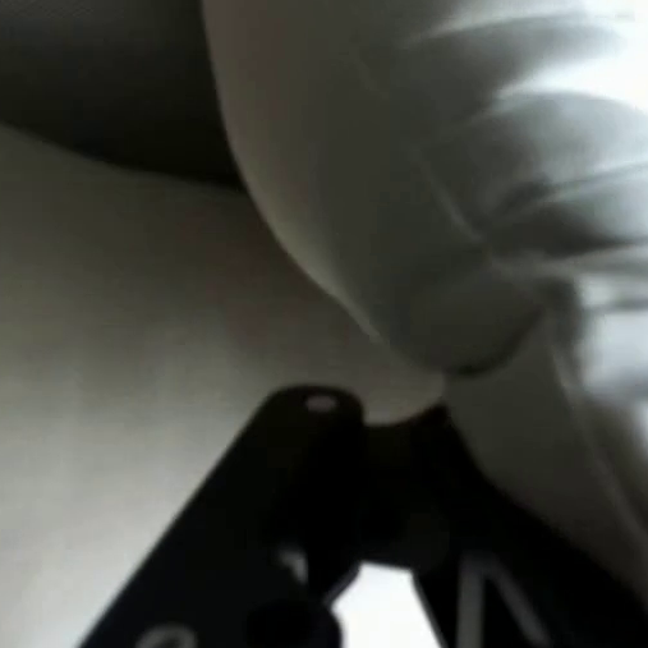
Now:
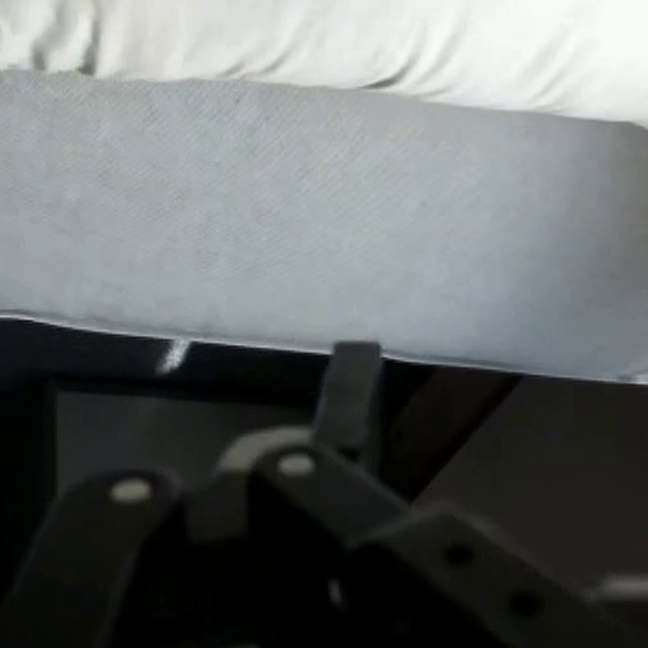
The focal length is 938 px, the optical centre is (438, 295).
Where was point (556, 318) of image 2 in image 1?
out of view
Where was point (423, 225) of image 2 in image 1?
out of view
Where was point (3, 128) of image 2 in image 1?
out of view
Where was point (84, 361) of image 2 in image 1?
out of view
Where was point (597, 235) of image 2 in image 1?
out of view
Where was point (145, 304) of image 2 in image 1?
out of view
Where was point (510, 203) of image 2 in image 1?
out of view
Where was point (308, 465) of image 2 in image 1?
on the gripper
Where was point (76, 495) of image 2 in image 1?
on the gripper
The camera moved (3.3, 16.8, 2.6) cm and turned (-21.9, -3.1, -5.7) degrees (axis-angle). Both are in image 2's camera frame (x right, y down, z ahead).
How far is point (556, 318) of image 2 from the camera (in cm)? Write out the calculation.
Match in image 1: out of view, so can't triangulate
Depth by eye ≈ 63.6 cm
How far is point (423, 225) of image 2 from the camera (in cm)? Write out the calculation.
Match in image 1: out of view, so can't triangulate
Depth by eye ≈ 52.4 cm
